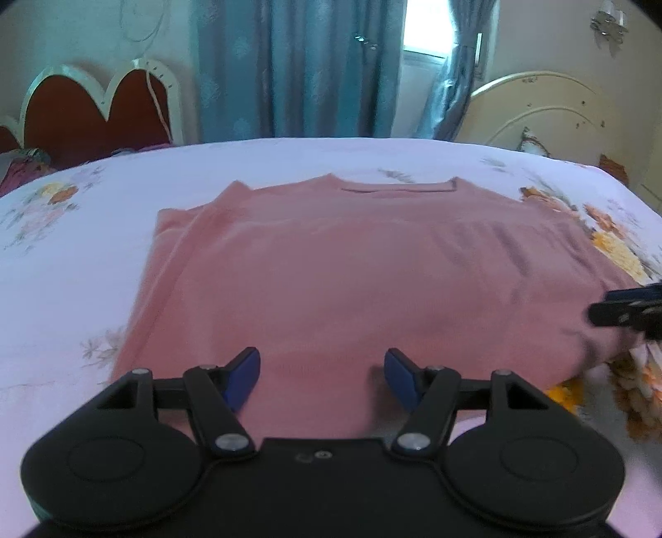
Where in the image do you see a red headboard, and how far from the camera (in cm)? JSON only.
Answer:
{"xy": [91, 112], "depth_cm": 96.4}

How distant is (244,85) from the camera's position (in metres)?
1.035

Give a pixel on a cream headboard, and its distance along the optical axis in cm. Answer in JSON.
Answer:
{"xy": [542, 112], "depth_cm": 115.4}

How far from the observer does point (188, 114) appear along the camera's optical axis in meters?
1.133

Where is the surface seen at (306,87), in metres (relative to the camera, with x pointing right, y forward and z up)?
(-0.080, 1.096, 0.813)

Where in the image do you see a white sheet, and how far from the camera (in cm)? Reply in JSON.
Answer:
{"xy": [70, 265], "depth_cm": 25.8}

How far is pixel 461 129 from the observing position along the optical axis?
125.6cm

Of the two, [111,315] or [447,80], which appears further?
[447,80]

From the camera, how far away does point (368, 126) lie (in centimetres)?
121.1

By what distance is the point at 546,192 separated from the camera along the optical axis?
0.459 metres

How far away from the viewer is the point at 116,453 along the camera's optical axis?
0.160 ft

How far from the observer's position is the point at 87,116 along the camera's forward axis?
0.968m

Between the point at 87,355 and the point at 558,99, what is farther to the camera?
the point at 558,99

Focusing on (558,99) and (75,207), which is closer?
(75,207)

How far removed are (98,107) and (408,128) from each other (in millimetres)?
1491

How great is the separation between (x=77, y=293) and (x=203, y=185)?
0.225 m

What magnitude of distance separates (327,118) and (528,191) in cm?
101.0

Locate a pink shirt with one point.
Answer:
[352,273]

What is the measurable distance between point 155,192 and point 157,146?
105.4 centimetres

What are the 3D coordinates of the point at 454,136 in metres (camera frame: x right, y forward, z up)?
(0.604, 1.231, 0.683)

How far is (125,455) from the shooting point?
49 millimetres
